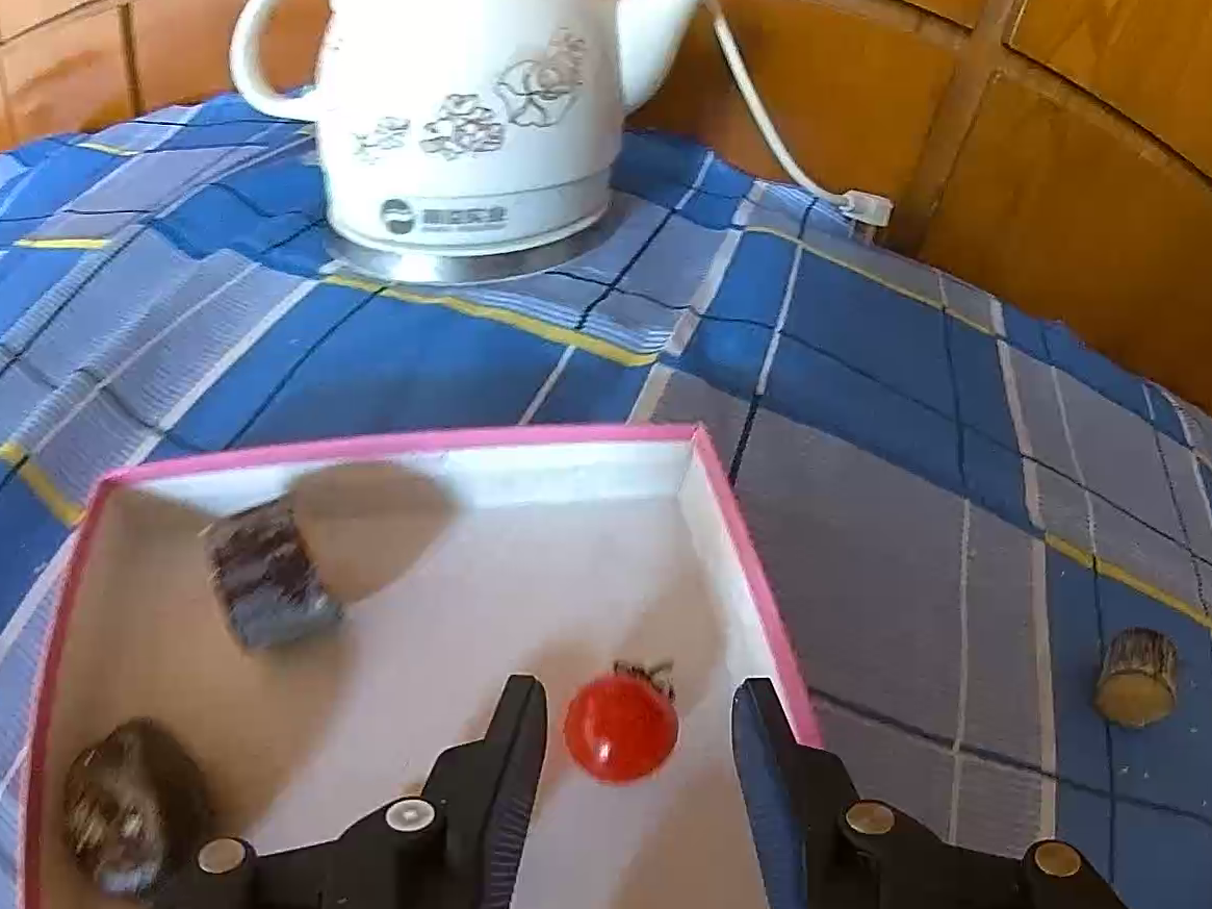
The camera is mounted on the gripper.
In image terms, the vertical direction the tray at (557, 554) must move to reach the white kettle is up.
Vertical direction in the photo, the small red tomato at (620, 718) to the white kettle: up.
